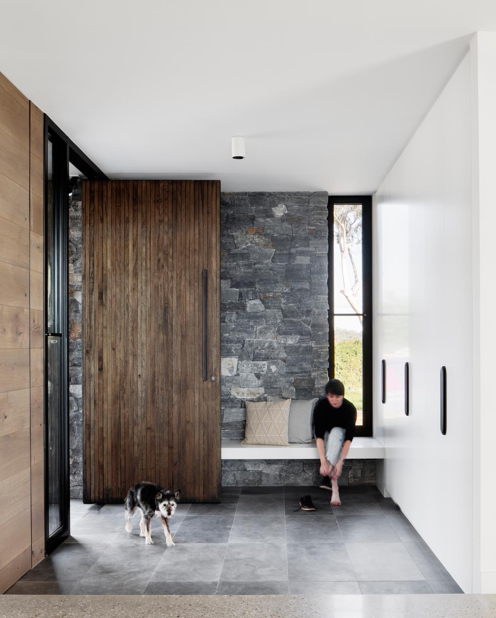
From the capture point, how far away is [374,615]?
49.6 inches

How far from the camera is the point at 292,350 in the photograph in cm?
527

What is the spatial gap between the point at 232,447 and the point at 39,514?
1941mm

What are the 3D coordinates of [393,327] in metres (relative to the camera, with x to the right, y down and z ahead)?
(1.14, 0.15, 4.43)

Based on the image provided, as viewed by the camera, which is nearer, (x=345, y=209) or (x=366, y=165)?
(x=366, y=165)

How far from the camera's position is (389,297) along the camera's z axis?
181 inches

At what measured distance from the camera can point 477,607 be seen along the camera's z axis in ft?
4.31

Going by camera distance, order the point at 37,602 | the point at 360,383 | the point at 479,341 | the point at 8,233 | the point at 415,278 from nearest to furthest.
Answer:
the point at 37,602 < the point at 479,341 < the point at 8,233 < the point at 415,278 < the point at 360,383

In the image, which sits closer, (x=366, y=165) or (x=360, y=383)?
(x=366, y=165)

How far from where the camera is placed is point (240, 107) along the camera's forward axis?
336cm

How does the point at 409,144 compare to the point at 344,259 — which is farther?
the point at 344,259

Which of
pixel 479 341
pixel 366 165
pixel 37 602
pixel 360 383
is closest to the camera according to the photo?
pixel 37 602

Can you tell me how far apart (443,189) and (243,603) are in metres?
2.44

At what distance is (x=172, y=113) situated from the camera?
3.45 meters

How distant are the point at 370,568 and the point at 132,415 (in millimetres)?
2285

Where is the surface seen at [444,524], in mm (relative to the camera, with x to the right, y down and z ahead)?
(1060, 1161, 3031)

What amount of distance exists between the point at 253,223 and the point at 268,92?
7.23ft

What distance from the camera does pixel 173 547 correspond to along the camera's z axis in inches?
143

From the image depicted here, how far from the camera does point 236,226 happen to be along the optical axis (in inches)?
210

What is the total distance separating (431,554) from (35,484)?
7.95 feet

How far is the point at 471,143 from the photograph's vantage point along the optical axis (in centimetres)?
259

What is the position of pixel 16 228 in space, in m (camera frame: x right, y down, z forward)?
(-1.24, -0.43, 3.03)

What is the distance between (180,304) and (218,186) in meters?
1.04
